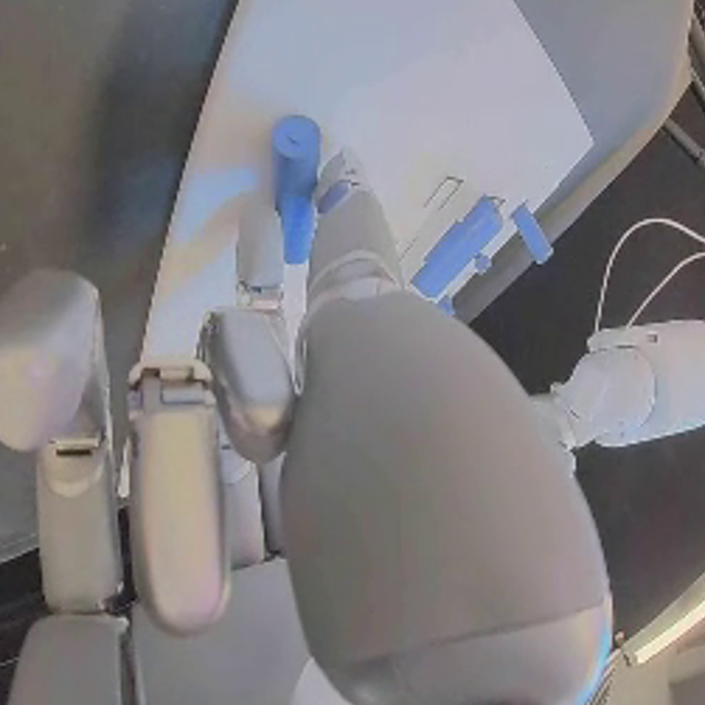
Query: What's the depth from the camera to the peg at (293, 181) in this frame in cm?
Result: 10.2 centimeters
